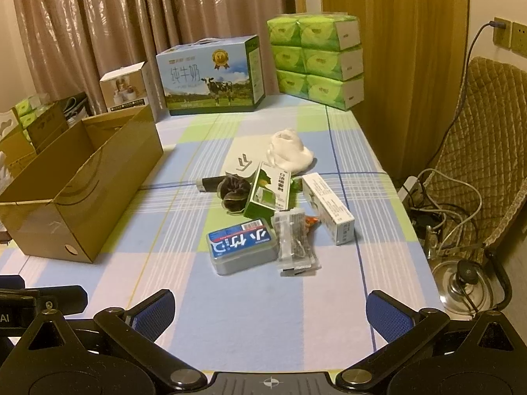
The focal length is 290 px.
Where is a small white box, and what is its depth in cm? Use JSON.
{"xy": [337, 219], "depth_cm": 37.2}
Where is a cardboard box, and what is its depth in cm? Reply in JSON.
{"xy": [64, 205], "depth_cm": 33.9}
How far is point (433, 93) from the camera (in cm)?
82.6
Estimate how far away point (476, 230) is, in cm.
70.9
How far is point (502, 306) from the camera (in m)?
0.402
